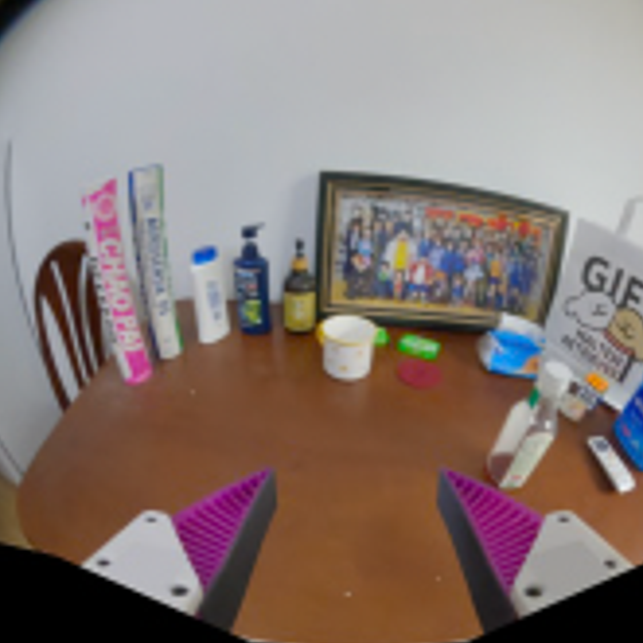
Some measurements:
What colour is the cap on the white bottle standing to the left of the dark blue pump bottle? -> The cap is blue.
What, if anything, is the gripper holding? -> Nothing
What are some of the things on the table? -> Framed group photo, bottles, long upright boxes, cup, red disc, remote control, gift bag
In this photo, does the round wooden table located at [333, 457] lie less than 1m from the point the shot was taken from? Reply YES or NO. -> YES
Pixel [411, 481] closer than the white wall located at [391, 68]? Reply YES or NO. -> YES
